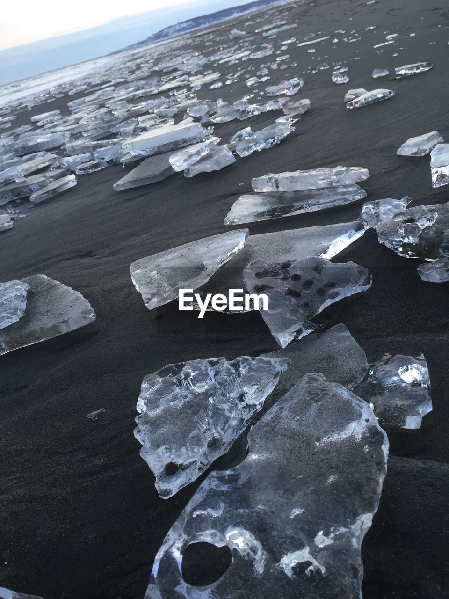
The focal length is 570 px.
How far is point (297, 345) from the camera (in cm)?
115.7
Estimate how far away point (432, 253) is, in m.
1.286
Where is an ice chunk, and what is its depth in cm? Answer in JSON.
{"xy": [199, 413], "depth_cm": 103.4}
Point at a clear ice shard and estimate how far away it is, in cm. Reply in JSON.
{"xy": [284, 250], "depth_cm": 143.5}
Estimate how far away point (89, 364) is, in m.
1.309
